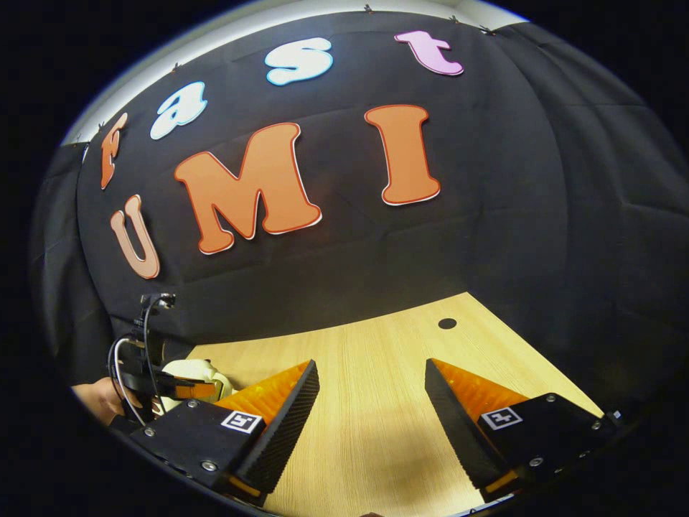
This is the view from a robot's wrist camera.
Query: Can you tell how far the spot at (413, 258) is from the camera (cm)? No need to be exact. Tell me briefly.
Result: The distance between the lens and the spot at (413, 258) is 62 cm.
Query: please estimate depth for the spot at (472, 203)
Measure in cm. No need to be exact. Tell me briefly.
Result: Measured from the camera, the spot at (472, 203) is 56 cm away.
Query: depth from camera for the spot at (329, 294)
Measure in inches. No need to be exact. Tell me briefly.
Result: Along the camera's viewing axis, the spot at (329, 294) is 26 in out.
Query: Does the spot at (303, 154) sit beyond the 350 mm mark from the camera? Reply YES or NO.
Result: YES
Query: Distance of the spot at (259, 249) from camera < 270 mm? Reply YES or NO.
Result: NO
